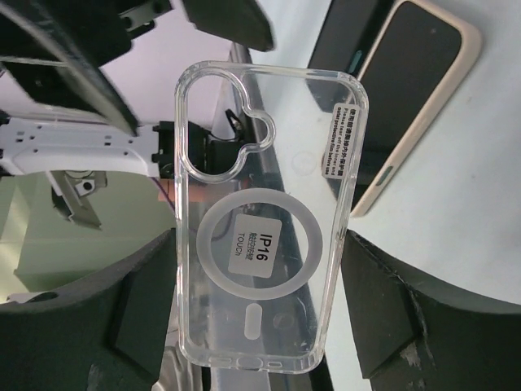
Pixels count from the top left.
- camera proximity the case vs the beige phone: The case
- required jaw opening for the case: 8 centimetres
